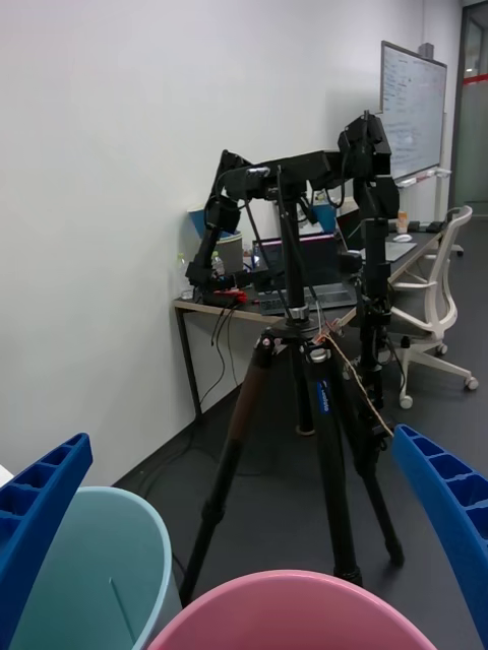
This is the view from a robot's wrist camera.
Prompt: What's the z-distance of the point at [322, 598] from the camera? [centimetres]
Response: The point at [322, 598] sits about 22.5 cm away.

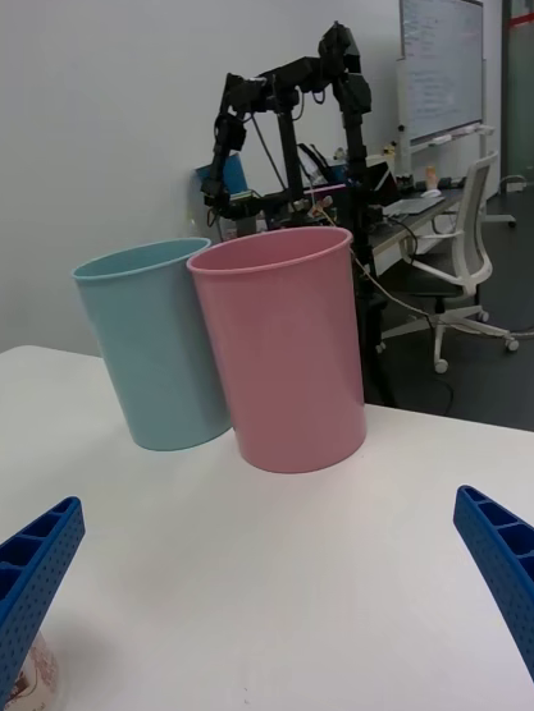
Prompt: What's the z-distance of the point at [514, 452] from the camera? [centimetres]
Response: The point at [514, 452] sits about 48.7 cm away.

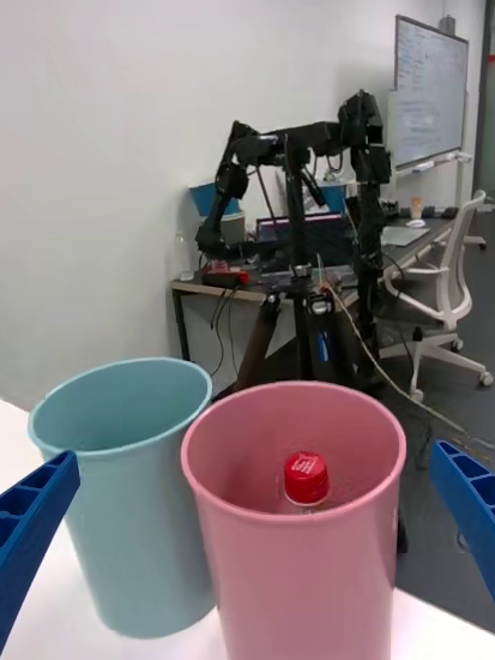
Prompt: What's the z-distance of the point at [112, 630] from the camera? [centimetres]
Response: The point at [112, 630] sits about 45.7 cm away.

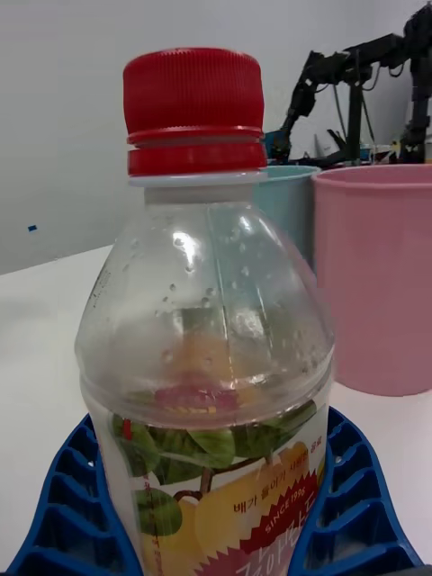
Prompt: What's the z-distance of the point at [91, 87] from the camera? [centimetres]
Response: The point at [91, 87] sits about 132.4 cm away.

